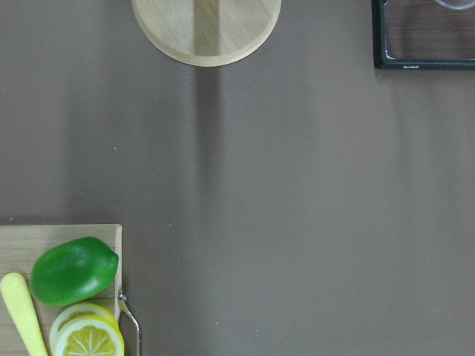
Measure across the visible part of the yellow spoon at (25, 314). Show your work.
Actual span ~ 2.0 cm
Endpoints: (12, 320), (35, 311)
Span in pixels = sqrt((35 - 12)**2 + (320 - 311)**2) = 25 px
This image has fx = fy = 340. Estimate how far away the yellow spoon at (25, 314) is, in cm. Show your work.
Distance from the camera = focal length * actual span / span in pixels = 340 * 2.0 / 25 = 27.2 cm
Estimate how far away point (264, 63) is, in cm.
35.1
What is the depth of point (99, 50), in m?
0.344
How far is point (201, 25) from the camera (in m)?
0.338
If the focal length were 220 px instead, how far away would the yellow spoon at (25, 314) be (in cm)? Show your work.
Distance from the camera = focal length * actual span / span in pixels = 220 * 2.0 / 25 = 17.6 cm
